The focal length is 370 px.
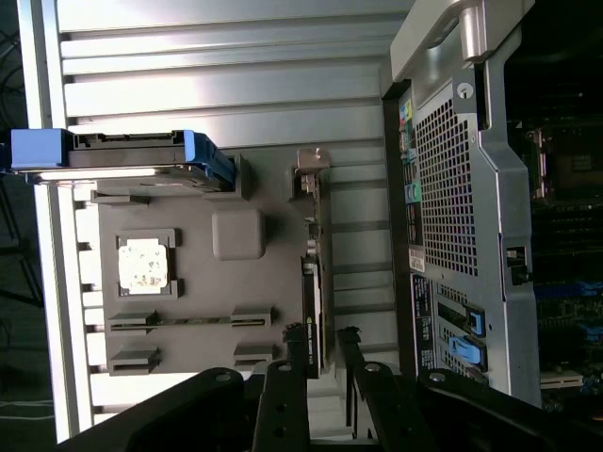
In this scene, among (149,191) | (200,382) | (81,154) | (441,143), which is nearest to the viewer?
(200,382)

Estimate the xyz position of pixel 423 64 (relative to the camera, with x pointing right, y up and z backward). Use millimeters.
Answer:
(89, 120, -265)

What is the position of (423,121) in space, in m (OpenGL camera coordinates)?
(0.094, 0.083, -0.282)

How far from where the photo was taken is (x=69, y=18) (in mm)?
351

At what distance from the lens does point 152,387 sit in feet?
1.174

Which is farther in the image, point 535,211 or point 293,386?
point 535,211

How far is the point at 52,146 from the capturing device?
19.3cm

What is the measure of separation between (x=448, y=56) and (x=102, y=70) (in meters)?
0.312

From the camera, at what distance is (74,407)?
1.183 feet

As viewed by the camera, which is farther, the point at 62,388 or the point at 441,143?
the point at 62,388

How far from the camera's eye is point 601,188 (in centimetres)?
33.8

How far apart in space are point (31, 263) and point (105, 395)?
1044 millimetres

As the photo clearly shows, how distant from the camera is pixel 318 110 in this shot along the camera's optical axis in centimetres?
35.4

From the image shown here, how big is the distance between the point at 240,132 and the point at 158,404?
0.300 m

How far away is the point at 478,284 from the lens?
0.216 meters

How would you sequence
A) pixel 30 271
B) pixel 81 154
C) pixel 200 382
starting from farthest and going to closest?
pixel 30 271 → pixel 81 154 → pixel 200 382

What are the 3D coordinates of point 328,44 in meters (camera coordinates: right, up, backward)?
(0.027, 0.178, -0.352)

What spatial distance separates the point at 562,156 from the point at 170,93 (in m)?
0.371

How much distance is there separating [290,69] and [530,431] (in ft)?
1.126

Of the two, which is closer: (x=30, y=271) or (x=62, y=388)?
(x=62, y=388)

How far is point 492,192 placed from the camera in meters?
0.193

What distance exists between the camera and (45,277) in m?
0.355

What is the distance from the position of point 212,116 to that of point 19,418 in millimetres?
1434
